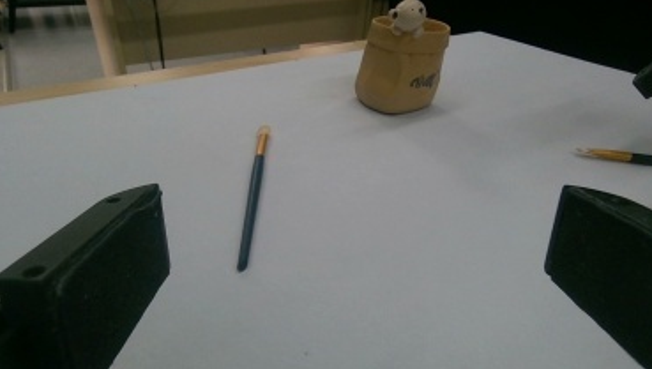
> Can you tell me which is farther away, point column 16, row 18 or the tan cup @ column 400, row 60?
Point column 16, row 18.
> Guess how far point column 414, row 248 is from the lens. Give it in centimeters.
22.6 cm.
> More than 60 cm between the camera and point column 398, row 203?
No.
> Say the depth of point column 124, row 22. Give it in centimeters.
137.8 cm.
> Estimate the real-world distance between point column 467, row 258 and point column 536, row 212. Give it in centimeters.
7.9 cm.
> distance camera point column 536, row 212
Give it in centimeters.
26.5 cm.
